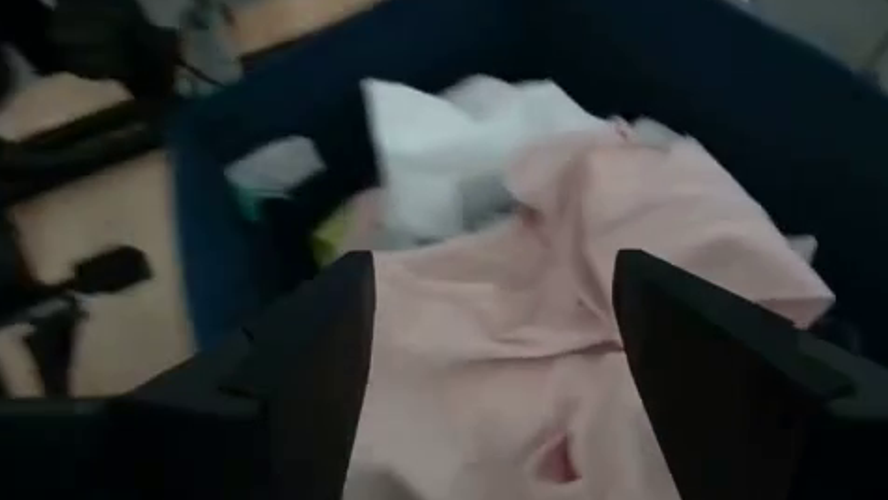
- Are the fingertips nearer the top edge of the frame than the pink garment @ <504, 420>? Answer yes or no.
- yes
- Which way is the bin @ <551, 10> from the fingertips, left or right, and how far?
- right by 6.2 centimetres
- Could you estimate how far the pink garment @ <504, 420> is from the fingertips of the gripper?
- 14.7 centimetres
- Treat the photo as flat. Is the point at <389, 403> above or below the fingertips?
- below
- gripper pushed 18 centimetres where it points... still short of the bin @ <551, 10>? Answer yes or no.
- yes
